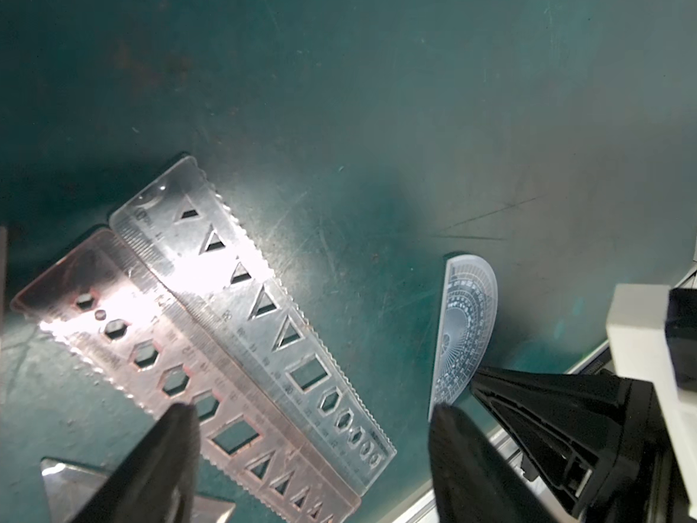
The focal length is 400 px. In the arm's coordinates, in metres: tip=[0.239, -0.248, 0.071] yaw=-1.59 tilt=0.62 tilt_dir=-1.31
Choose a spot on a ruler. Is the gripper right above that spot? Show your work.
Ruler: pixel (177, 223)
Going straight down, the gripper lands at: (220, 308)
Offset right in the image ≈ -0.012 m
Offset up in the image ≈ 0.033 m
Image right, in the arm's axes = (cos(yaw), sin(yaw)) = (cos(-1.59), sin(-1.59)) = (-0.019, -1.000)
Image up, in the arm's axes = (-sin(yaw), cos(yaw)) = (1.000, -0.019)
Move = offset right × image right + offset up × image up = -0.012 × (-0.019, -1.000) + 0.033 × (1.000, -0.019) = (0.033, 0.011) m
Target = tip + move = (0.239, -0.248) + (0.033, 0.011) = (0.272, -0.237) m
Distance to move = √(0.033² + 0.011²) = 0.035 m
Lined up (within 0.02 m)? 0.035 ≥ 0.02, so no
